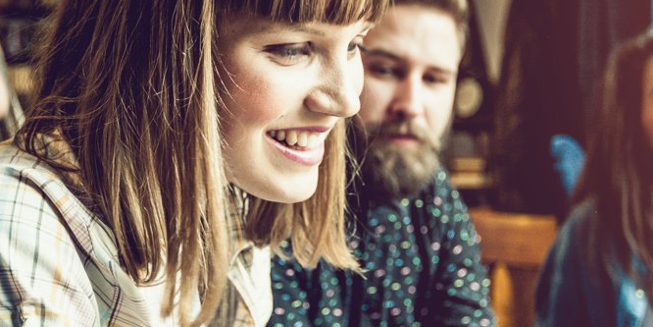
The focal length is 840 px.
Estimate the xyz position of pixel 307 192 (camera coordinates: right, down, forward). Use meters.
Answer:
(-0.01, 0.02, 0.65)

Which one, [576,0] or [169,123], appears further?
[576,0]

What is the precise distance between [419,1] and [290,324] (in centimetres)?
48

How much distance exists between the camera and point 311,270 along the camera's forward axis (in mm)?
963

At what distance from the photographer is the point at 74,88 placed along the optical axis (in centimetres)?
62

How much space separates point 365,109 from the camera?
1.11 metres

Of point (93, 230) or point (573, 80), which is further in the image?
point (573, 80)

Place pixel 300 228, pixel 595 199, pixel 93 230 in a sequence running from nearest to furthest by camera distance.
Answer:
pixel 93 230 → pixel 300 228 → pixel 595 199

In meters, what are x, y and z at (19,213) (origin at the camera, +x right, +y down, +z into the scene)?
(-0.19, 0.03, 0.51)

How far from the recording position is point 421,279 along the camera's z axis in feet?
3.59

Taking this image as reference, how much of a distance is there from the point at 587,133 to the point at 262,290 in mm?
743

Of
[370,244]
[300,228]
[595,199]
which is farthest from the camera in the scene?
[595,199]

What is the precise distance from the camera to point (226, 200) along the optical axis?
0.68 metres

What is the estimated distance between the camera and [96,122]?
0.60m

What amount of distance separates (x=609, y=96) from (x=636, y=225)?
8.0 inches

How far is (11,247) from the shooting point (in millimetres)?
497

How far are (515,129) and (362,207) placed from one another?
580mm

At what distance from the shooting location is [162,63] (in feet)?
1.97

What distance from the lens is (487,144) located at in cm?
162

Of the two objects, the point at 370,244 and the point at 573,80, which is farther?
the point at 573,80

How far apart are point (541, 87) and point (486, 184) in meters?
0.26

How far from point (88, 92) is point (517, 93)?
1.04m

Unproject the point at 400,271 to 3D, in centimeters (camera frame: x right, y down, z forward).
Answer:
(10, 14, 107)
